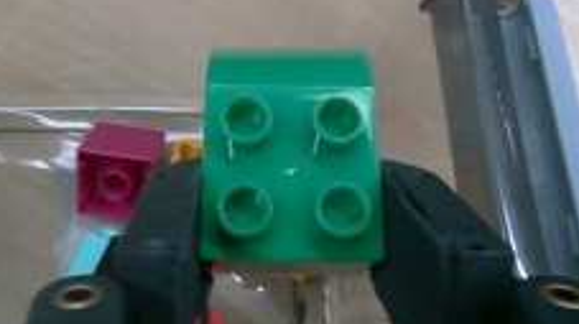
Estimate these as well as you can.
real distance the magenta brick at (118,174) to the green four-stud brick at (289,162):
151 millimeters
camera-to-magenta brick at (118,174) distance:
234 millimeters
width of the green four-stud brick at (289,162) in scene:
30 millimeters
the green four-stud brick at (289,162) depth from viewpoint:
96 millimeters
